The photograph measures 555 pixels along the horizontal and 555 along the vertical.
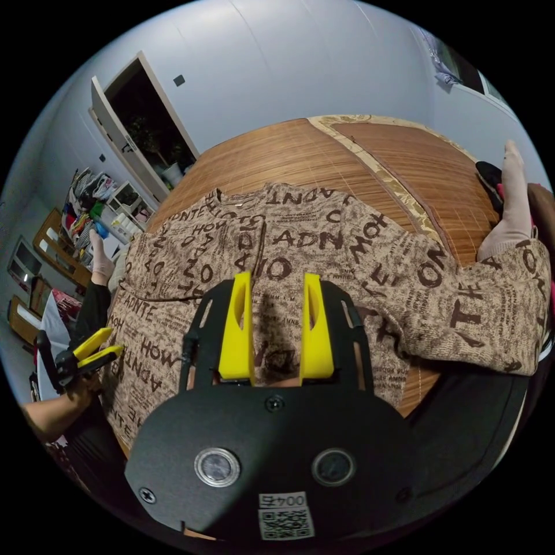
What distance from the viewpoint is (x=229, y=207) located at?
0.351 meters

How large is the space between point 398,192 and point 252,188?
0.343m

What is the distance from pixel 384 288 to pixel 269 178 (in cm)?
38.6

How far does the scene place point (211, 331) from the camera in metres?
0.076

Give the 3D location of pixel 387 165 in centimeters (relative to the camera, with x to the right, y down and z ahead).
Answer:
(28.4, -30.7, 30.2)

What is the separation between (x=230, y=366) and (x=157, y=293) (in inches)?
12.76

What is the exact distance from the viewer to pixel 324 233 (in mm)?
234

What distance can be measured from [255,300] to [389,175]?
406 millimetres

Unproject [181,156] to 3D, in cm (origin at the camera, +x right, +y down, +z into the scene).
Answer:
(-184.8, -237.7, 219.5)

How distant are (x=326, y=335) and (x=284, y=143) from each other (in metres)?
0.747

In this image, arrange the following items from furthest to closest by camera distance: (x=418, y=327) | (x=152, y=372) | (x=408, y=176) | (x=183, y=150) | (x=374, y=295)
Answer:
(x=183, y=150)
(x=408, y=176)
(x=152, y=372)
(x=374, y=295)
(x=418, y=327)

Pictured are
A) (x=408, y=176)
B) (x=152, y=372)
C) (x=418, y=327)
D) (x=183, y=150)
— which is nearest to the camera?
(x=418, y=327)

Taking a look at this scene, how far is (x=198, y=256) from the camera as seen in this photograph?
29.7 cm

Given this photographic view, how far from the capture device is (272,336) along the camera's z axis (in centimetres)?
18.7

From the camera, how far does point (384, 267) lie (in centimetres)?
18.1

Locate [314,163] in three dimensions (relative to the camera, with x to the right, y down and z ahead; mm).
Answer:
(94, -322, 369)

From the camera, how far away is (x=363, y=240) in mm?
205

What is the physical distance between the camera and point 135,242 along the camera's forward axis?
35.2 centimetres

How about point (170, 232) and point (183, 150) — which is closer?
point (170, 232)

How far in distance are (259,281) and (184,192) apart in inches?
23.95

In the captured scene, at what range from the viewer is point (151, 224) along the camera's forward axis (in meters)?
0.495

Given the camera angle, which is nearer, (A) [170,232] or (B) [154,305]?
(B) [154,305]
